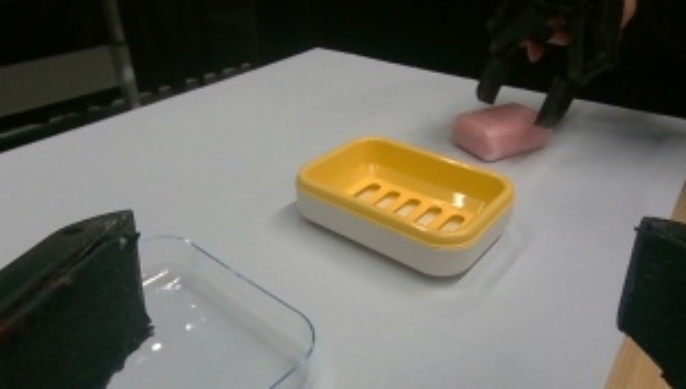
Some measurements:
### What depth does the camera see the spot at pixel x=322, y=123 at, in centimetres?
Approximately 50.6 cm.

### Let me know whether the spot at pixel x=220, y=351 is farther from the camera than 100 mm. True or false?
True.

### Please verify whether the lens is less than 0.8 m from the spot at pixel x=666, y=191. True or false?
True.

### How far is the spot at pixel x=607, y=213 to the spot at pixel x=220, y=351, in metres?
I'd say 0.286 m.

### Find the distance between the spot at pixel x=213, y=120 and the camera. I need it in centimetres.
About 51.0 cm.

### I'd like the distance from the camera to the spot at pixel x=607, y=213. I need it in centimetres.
Its depth is about 35.9 cm.

